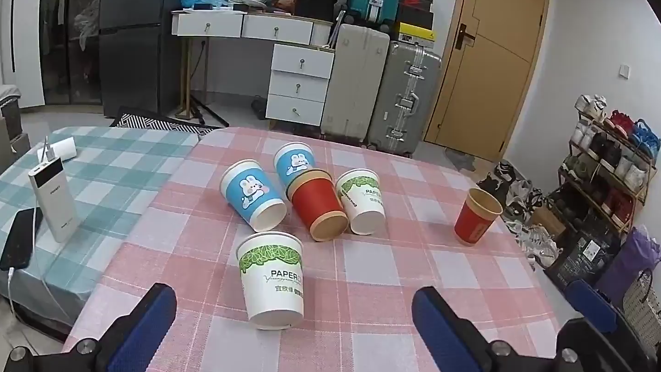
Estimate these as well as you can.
Which horizontal direction in the camera image points from the white-green cup near x=268, y=256 toward the red cup near x=481, y=209: right or left?
right
If air were blown at the red cup near x=481, y=209 from the photo's middle outward, which way would the red cup near x=481, y=209 be pushed, right or left?
right
